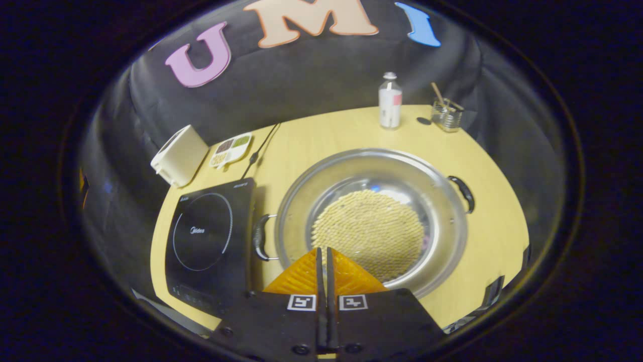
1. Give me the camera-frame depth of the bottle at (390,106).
35.2 centimetres
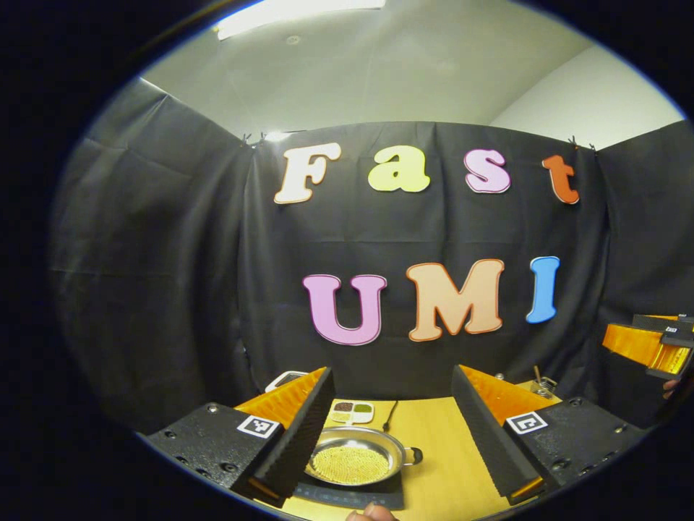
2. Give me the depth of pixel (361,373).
76.2 centimetres
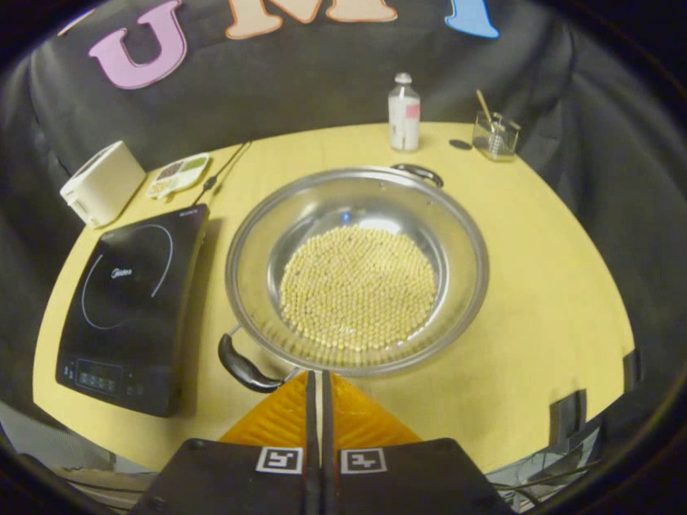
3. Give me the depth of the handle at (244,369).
20.7 centimetres
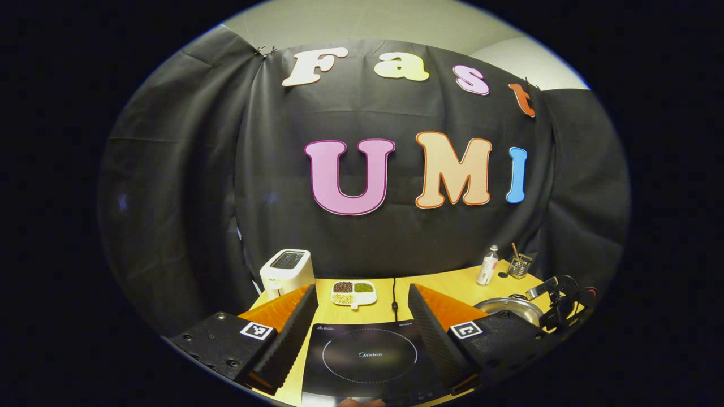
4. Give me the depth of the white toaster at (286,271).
44.1 centimetres
